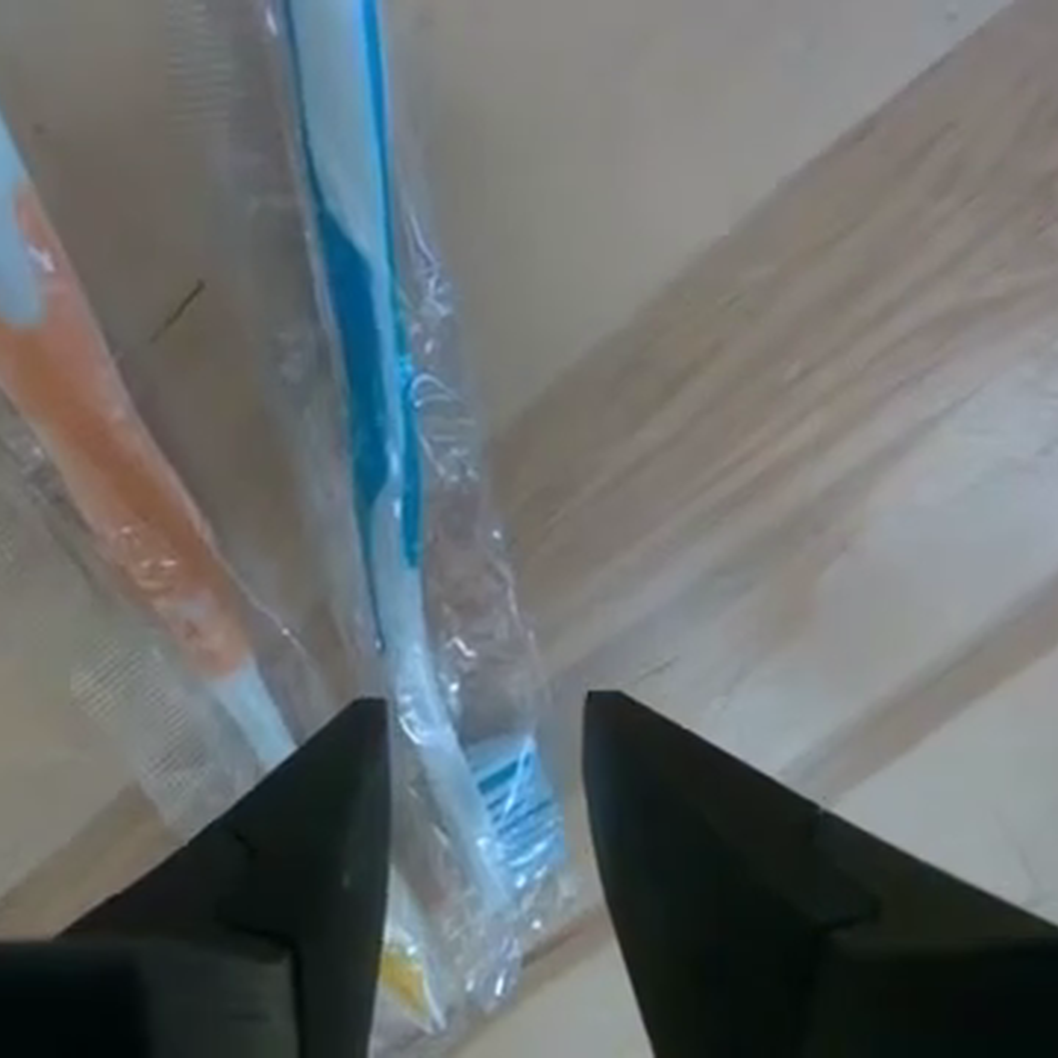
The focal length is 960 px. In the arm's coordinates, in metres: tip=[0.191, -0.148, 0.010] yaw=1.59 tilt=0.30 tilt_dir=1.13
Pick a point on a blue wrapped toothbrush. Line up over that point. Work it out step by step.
Blue wrapped toothbrush: pixel (371, 442)
Where the gripper would land: (438, 609)
Offset right in the image ≈ -0.009 m
Offset up in the image ≈ 0.027 m
Image right, in the arm's axes = (cos(yaw), sin(yaw)) = (cos(1.59), sin(1.59)) = (-0.019, 1.000)
Image up, in the arm's axes = (-sin(yaw), cos(yaw)) = (-1.000, -0.019)
Move = offset right × image right + offset up × image up = -0.009 × (-0.019, 1.000) + 0.027 × (-1.000, -0.019) = (-0.027, -0.010) m
Goal = tip + move = (0.191, -0.148) + (-0.027, -0.010) = (0.164, -0.158) m
Distance to move = √((-0.027)² + (-0.010)²) = 0.029 m
Lined up before the move (within 0.02 m)? 0.029 ≥ 0.02, so no
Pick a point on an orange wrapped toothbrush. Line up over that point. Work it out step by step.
Orange wrapped toothbrush: pixel (63, 442)
Where the gripper would land: (438, 609)
Offset right in the image ≈ -0.043 m
Offset up in the image ≈ 0.029 m
Image right, in the arm's axes = (cos(yaw), sin(yaw)) = (cos(1.59), sin(1.59)) = (-0.019, 1.000)
Image up, in the arm's axes = (-sin(yaw), cos(yaw)) = (-1.000, -0.019)
Move = offset right × image right + offset up × image up = -0.043 × (-0.019, 1.000) + 0.029 × (-1.000, -0.019) = (-0.028, -0.044) m
Goal = tip + move = (0.191, -0.148) + (-0.028, -0.044) = (0.163, -0.192) m
Distance to move = √((-0.028)² + (-0.044)²) = 0.052 m
Lined up before the move (within 0.02 m)? 0.052 ≥ 0.02, so no
